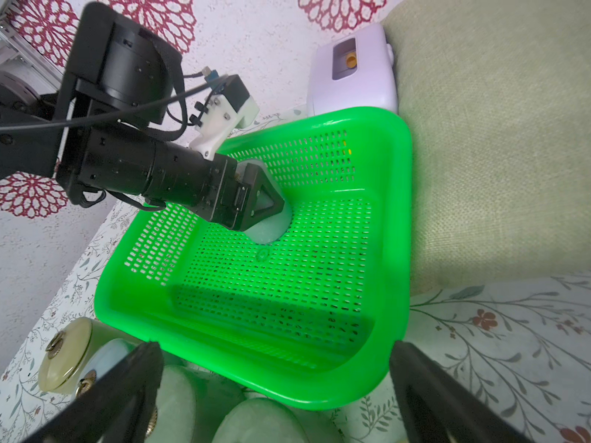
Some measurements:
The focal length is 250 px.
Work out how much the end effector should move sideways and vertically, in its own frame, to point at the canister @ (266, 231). 1.5 cm to the left / 8.3 cm down
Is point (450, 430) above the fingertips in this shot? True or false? false
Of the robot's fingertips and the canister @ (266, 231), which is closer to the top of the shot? the canister @ (266, 231)
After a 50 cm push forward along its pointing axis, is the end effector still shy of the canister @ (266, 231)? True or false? false
